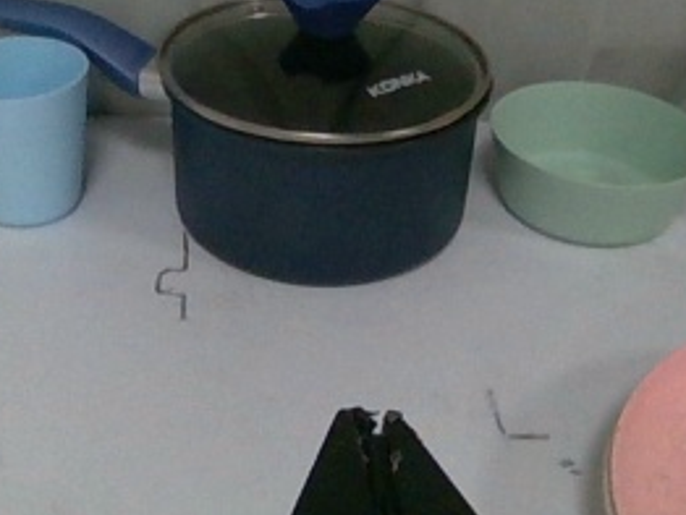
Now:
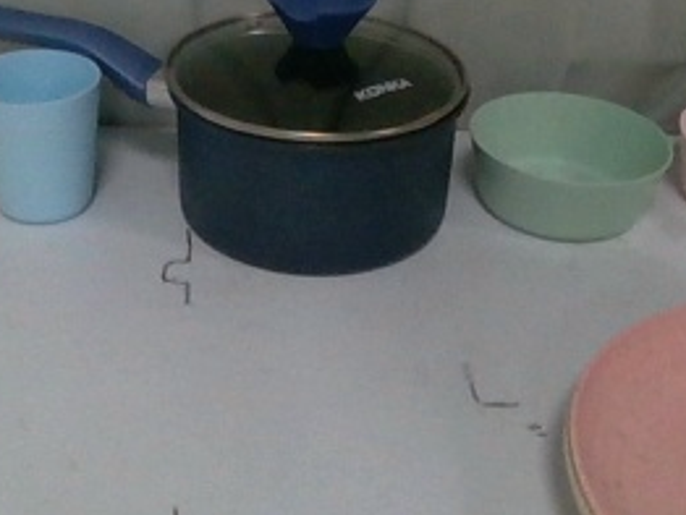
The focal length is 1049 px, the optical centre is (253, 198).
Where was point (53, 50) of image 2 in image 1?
[37, 38]
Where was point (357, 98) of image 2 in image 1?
[370, 93]
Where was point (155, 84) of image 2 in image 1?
[148, 75]
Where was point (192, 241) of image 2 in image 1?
[189, 247]
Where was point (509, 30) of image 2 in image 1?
[533, 14]
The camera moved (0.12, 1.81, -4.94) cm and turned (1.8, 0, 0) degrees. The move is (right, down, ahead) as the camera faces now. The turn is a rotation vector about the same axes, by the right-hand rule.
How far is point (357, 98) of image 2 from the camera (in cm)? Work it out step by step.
Match in image 1: (370, 93)
Lens distortion: small
Without the rotation = (370, 93) rotated by (-1.8, 0, 0) degrees = (370, 126)
Shift in y = 126 - 98 = 28 px
Pixels from centre = 126 - 198 = -72 px
Depth = (focal length * move down - pixels from centre * move ahead) / shift = (1049 * 1.81 - (-72) * (-4.94)) / 28 = (1898.69 - 355.68) / 28 = 1543.01 / 28 = 55.1 cm
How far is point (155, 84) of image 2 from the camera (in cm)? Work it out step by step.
Match in image 1: (148, 75)
Lens distortion: small
Without the rotation = (148, 75) rotated by (-1.8, 0, 0) degrees = (148, 108)
Shift in y = 108 - 84 = 24 px
Pixels from centre = 108 - 198 = -90 px
Depth = (focal length * move down - pixels from centre * move ahead) / shift = (1049 * 1.81 - (-90) * (-4.94)) / 24 = (1898.69 - 444.6) / 24 = 1454.09 / 24 = 60.6 cm
